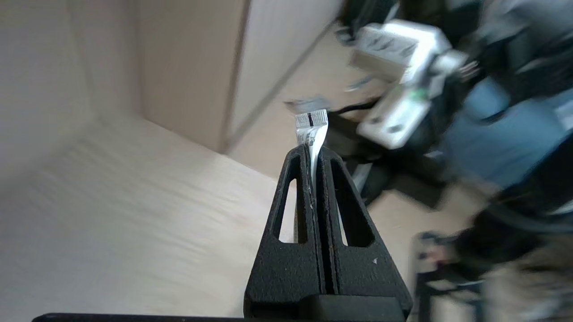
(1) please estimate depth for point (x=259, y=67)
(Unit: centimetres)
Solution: 144.7
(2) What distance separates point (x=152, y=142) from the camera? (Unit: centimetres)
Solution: 41.4
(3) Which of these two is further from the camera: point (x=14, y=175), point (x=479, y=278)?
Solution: point (x=479, y=278)
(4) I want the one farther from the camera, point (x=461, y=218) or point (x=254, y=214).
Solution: point (x=461, y=218)
